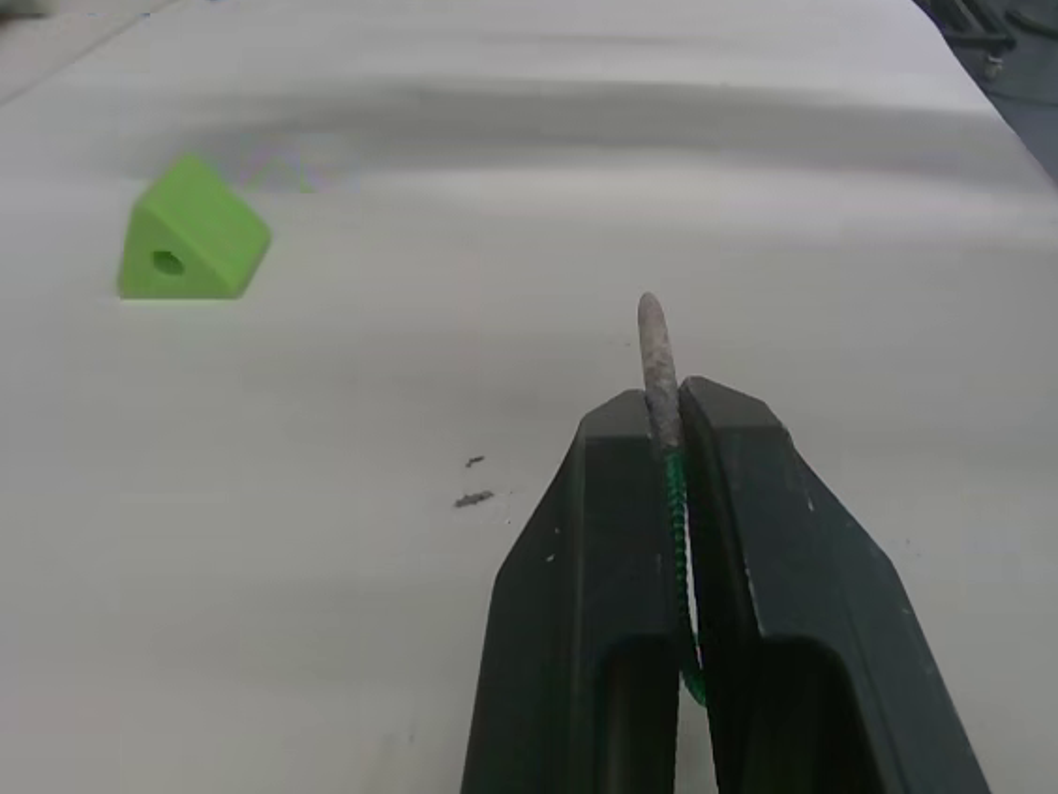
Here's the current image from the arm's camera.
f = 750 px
Compute the depth of the lime green block in camera coordinates. Report lengths in cm.
Answer:
Approx. 18.5 centimeters
width of the lime green block? Report lengths in cm.
Answer:
Approx. 3.6 centimeters
